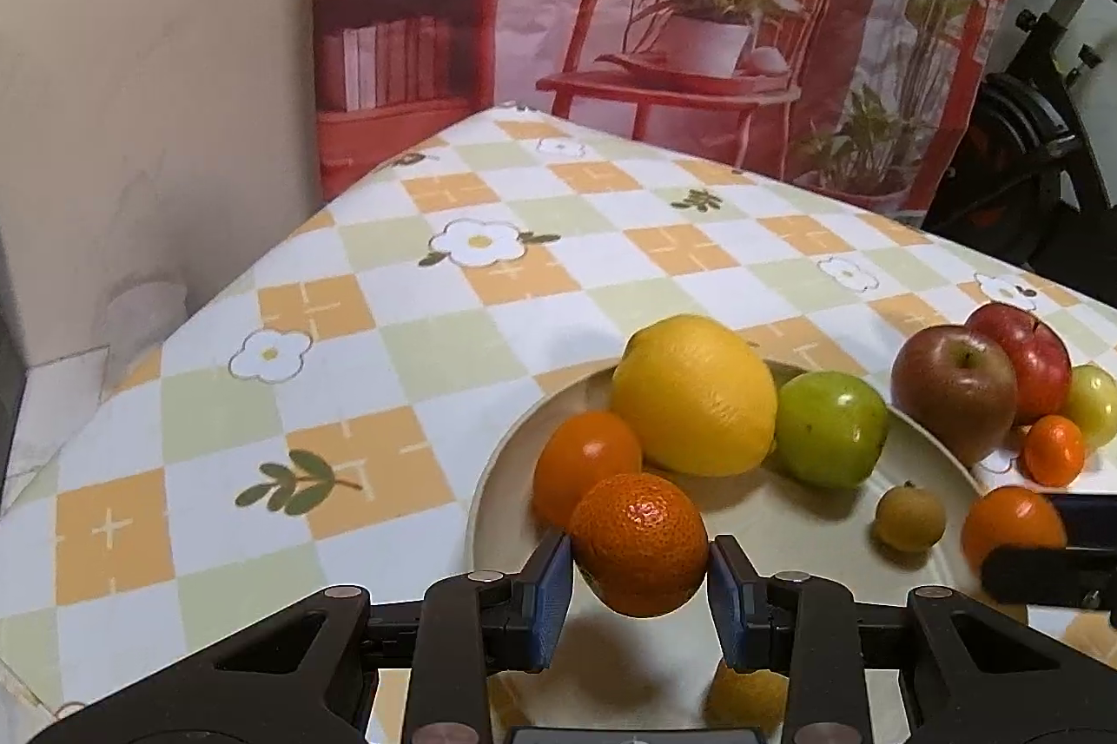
I'd like to know the width of the small orange at [637, 530]. Give it in cm. Format: JSON
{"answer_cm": 3.1}

which of the exercise bike at [998, 201] and the red apple at [1037, 354] does the camera see from farther away
Format: JSON
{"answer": "exercise bike"}

what depth is the green fruit at [834, 421] at
Give it in cm. Format: JSON
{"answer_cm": 23.4}

The exercise bike at [998, 201] to the red apple at [1037, 354], how far (cm)? Format: JSON
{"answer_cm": 122.9}

